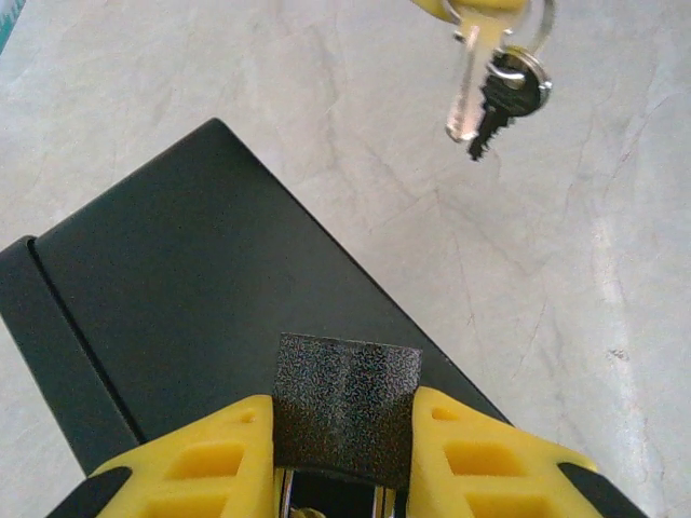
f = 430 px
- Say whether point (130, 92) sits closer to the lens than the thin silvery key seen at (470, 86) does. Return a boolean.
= False
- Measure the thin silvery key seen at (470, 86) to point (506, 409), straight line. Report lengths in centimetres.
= 24
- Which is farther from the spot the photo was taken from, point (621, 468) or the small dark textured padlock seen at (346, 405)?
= point (621, 468)
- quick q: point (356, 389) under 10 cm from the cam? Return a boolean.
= True
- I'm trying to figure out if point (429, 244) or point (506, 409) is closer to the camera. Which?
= point (506, 409)
